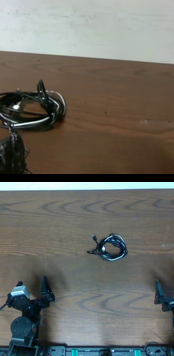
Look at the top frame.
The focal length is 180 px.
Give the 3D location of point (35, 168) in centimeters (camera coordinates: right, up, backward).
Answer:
(-7.5, -12.1, -27.2)

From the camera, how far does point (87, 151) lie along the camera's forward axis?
288 millimetres

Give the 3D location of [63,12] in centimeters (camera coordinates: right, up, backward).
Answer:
(-7.2, 23.6, -56.3)

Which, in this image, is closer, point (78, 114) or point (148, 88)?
point (78, 114)

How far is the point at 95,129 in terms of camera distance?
32.7cm

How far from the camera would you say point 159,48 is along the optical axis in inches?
21.00

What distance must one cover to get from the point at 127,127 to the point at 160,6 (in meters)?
0.369

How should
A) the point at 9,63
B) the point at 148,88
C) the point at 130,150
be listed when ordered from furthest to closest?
the point at 9,63, the point at 148,88, the point at 130,150

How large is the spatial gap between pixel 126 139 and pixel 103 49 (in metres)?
0.360

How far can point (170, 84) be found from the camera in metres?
0.441

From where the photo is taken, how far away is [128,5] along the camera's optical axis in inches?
19.59

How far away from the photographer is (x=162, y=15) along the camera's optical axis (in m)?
0.484

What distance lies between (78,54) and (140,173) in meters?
0.460

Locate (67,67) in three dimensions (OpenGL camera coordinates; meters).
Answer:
(-0.060, 0.061, -0.559)

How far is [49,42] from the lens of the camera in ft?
2.069

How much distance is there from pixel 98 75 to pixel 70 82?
0.270 feet

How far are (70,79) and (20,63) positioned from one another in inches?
8.40

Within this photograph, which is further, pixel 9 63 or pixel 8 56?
pixel 8 56

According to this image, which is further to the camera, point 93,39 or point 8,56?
point 8,56

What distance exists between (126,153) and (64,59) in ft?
1.364

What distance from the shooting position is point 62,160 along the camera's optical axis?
10.94 inches

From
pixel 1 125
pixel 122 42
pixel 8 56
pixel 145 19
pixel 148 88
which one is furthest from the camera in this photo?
pixel 8 56

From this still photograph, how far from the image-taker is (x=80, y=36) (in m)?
0.588
